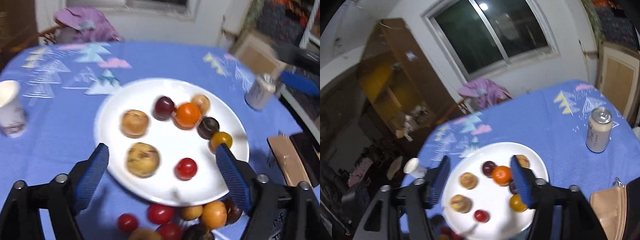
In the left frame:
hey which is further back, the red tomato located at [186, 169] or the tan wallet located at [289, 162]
The tan wallet.
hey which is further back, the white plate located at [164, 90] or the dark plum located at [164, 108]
The white plate.
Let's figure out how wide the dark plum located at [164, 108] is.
0.036 metres.
